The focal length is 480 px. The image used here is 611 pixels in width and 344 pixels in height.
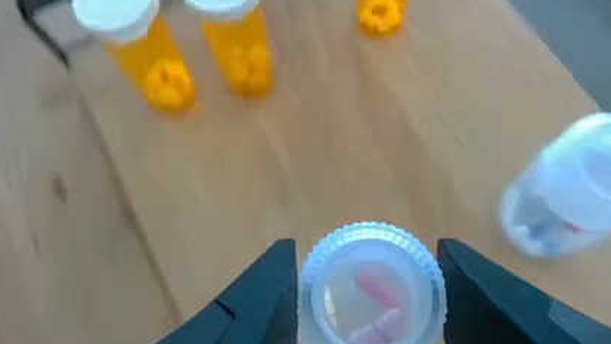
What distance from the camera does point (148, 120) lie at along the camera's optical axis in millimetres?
217

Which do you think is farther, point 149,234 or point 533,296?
point 149,234

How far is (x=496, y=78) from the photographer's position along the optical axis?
0.704 feet

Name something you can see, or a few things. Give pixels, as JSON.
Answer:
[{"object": "clear bottle", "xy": [371, 300]}]

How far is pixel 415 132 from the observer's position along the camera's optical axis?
8.15 inches

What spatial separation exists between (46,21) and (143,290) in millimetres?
255

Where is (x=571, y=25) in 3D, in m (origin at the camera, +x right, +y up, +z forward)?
(0.804, 0.441, 1.413)

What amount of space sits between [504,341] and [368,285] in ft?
0.10

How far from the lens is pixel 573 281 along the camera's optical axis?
0.18 meters

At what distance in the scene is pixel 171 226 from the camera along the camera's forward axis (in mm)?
199

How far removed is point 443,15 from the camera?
0.23 metres

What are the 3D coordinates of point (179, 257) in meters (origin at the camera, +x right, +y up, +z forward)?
(-0.050, -0.034, 0.193)

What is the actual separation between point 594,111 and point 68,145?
35.7 centimetres

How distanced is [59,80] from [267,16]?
0.25 metres

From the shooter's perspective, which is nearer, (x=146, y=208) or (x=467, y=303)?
(x=467, y=303)

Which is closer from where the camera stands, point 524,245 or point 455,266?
point 455,266

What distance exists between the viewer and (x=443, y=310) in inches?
3.73

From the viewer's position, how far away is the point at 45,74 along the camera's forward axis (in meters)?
0.41
